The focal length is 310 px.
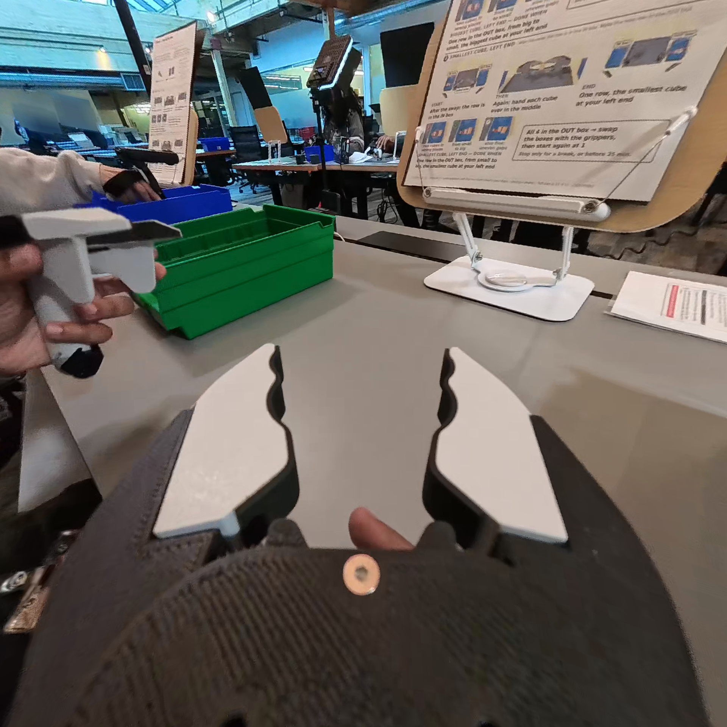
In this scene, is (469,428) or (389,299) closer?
(469,428)

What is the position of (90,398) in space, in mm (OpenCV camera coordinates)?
(-296, 38, 331)

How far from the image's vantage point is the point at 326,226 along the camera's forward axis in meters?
0.489

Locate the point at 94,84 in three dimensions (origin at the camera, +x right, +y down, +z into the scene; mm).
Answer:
(-4106, -4262, 4655)

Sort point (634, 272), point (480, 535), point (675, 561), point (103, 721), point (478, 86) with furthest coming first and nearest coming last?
1. point (634, 272)
2. point (478, 86)
3. point (675, 561)
4. point (480, 535)
5. point (103, 721)

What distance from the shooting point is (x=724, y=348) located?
340 mm

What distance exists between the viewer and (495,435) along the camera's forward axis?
8.3 centimetres

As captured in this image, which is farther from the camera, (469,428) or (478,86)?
(478,86)

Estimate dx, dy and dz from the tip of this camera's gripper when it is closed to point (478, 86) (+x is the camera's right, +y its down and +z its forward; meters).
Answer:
(0.139, -0.326, 0.221)

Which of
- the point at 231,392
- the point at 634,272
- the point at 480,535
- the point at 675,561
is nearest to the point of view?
the point at 480,535

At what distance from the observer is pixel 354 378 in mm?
335

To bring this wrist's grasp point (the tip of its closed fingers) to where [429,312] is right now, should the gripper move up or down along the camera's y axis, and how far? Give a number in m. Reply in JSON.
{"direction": "up", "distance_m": 0.067}

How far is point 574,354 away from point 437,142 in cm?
32.1

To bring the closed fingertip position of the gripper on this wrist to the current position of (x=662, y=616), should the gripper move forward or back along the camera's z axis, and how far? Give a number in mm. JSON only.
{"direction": "back", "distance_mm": 96}

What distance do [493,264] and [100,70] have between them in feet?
23.744

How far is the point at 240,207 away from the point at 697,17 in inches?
47.11

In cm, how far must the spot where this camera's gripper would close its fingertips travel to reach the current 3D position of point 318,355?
23.4

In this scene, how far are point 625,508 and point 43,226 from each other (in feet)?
1.401

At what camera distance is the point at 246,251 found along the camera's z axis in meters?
0.410

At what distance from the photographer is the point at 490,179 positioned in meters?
0.367

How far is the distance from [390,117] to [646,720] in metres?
2.401

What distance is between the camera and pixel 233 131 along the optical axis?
482.5 centimetres

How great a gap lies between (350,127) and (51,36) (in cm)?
502.6

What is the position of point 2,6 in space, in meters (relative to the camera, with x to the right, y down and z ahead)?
(-4.463, -4.421, 3.775)

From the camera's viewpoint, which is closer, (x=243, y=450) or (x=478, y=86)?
(x=243, y=450)

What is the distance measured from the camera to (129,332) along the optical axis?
440 millimetres

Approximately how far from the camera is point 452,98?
0.387m
